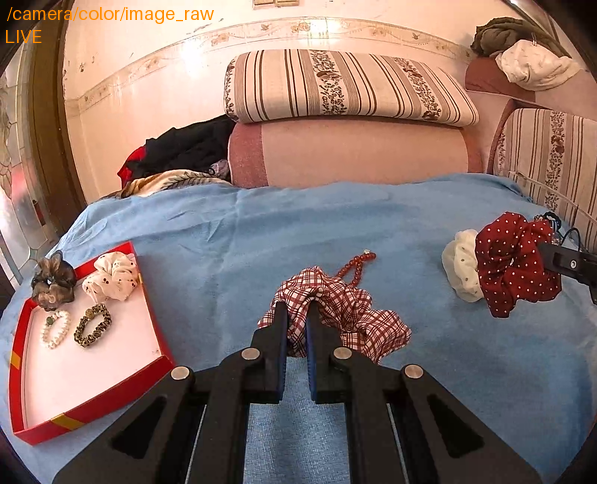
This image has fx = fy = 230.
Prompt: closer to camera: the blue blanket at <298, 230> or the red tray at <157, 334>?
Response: The red tray.

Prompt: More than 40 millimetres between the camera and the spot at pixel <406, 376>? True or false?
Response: True.

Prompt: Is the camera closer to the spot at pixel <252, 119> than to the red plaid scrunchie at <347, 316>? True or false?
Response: False.

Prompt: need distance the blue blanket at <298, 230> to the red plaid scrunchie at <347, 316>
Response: 233 millimetres.

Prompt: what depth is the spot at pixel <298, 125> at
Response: 522 millimetres.

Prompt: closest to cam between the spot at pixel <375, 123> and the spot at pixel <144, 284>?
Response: The spot at pixel <144, 284>.

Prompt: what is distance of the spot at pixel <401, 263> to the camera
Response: 264 millimetres.

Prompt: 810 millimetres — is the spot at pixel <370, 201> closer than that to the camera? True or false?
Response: True.

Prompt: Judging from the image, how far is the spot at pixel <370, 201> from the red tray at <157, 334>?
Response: 395 millimetres.

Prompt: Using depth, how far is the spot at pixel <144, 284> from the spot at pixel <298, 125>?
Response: 495 millimetres.

